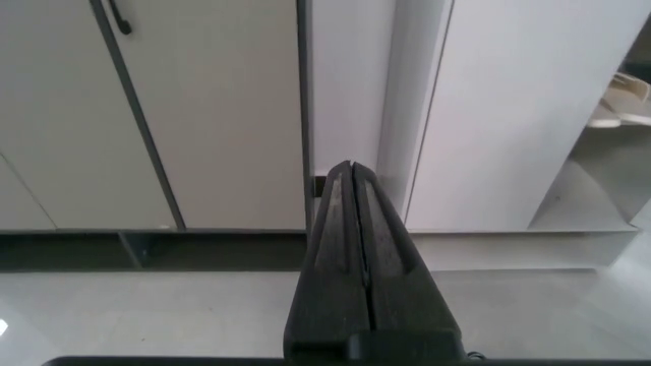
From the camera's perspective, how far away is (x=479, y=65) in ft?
1.640

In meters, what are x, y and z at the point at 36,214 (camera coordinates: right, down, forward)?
(-0.595, 0.055, 0.683)

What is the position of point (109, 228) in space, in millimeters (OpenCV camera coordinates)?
(-459, 87, 708)

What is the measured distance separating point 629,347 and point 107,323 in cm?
111.2

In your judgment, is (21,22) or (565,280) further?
(565,280)

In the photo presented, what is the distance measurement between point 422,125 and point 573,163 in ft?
2.001

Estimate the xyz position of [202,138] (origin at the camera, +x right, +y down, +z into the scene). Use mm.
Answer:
(-210, -84, 575)

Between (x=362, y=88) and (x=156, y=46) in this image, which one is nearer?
(x=156, y=46)

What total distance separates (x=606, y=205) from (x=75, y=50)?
109.7 cm

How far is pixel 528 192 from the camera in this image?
65.6 cm

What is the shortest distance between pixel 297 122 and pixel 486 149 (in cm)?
33.9

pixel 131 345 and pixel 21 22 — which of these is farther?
pixel 131 345

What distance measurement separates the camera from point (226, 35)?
0.470 m

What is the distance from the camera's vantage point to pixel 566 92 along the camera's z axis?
1.722ft

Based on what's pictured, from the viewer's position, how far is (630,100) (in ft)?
2.185

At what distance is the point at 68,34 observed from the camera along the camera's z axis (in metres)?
0.468

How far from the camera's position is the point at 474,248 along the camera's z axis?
81.4cm

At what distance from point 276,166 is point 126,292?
19.61 inches

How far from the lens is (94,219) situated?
69.3 centimetres

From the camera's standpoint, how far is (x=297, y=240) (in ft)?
2.789

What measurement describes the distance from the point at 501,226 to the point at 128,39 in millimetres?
768
